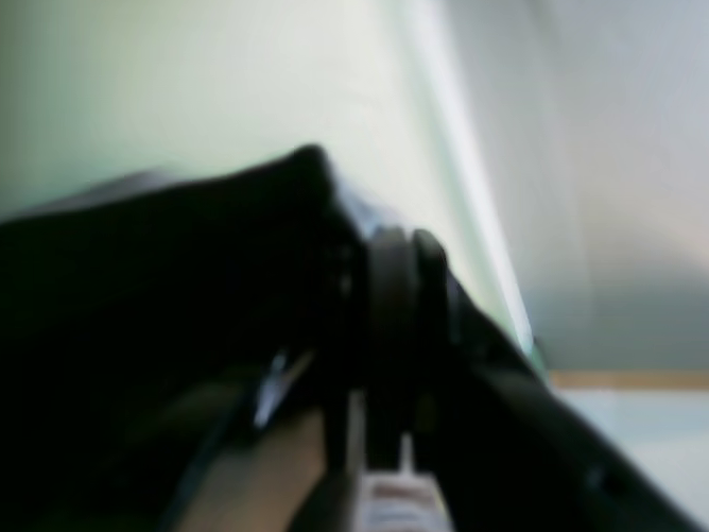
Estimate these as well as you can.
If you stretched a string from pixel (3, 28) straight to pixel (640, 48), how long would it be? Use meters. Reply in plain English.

The direct distance between pixel (3, 28) and pixel (640, 48) works out to 0.553 metres.

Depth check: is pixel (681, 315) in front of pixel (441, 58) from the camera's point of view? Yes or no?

no

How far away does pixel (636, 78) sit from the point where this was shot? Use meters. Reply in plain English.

Pixel (636, 78) is at a depth of 0.597 metres.

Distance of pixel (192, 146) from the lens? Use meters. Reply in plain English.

Relative to the camera, pixel (192, 146) sits at a depth of 0.337 metres.

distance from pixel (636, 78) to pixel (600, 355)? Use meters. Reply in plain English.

Pixel (600, 355) lies at a distance from pixel (636, 78) of about 0.457 metres.

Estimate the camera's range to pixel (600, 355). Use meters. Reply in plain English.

From the viewpoint of this photo, pixel (600, 355) is 0.892 metres away.

